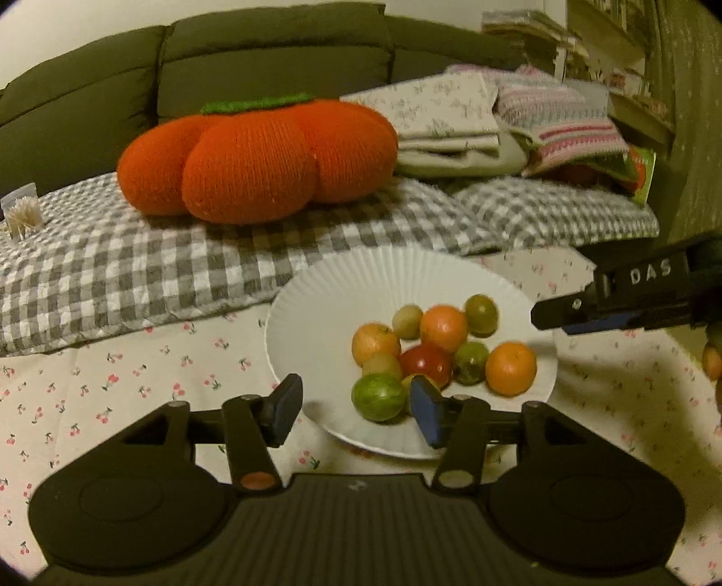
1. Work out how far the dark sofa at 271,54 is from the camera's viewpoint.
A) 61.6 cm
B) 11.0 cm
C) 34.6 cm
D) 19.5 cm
A) 61.6 cm
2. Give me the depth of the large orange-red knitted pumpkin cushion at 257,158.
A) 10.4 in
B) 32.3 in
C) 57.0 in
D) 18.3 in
A) 10.4 in
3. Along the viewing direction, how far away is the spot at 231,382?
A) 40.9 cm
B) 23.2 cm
B) 23.2 cm
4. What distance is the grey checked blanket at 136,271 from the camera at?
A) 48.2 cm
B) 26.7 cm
B) 26.7 cm
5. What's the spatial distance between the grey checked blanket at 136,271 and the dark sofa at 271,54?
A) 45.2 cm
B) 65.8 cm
B) 65.8 cm
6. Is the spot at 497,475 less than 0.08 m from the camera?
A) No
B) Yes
A) No
